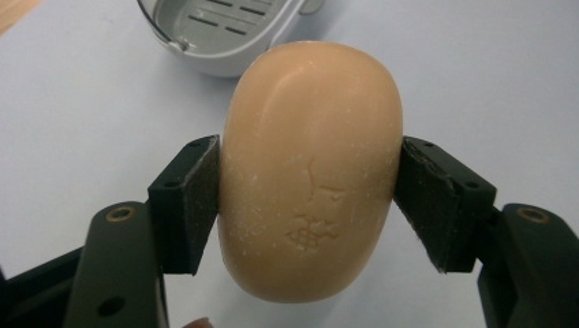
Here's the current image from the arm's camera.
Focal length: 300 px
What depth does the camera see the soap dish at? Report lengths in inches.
7.7
